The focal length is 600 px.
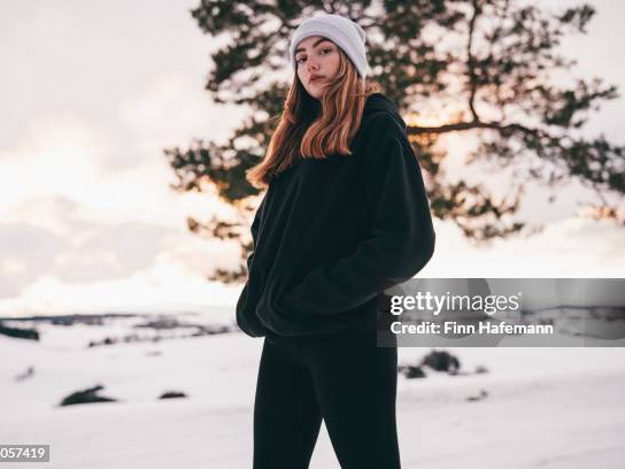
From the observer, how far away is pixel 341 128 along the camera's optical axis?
1328 millimetres

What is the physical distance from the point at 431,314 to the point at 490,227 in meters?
1.06

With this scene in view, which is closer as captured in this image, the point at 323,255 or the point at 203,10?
the point at 323,255

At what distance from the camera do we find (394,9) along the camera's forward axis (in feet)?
18.5

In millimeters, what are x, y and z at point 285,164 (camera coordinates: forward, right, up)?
(1487, -67, 171)

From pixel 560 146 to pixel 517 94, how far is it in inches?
26.0

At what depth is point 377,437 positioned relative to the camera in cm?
123

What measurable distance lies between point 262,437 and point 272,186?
60cm

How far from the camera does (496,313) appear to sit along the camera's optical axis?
5.75 metres

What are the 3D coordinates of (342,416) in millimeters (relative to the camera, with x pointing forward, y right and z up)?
(1243, 63, -375)

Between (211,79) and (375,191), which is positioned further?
(211,79)

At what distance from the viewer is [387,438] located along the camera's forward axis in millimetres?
1239

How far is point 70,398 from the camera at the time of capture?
4.79 meters

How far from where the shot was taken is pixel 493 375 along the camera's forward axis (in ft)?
19.1

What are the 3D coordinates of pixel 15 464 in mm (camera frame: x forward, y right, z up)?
(3206, -1577, -1223)

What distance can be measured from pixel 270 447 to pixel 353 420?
24cm

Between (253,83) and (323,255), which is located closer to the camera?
(323,255)

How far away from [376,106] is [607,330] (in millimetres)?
6164

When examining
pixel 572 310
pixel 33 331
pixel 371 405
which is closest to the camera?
pixel 371 405

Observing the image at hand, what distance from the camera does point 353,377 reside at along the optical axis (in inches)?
48.9

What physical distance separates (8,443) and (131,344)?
7.10 ft

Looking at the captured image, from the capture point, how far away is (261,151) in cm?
560

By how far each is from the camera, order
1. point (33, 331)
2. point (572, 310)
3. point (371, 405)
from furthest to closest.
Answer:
point (572, 310) → point (33, 331) → point (371, 405)
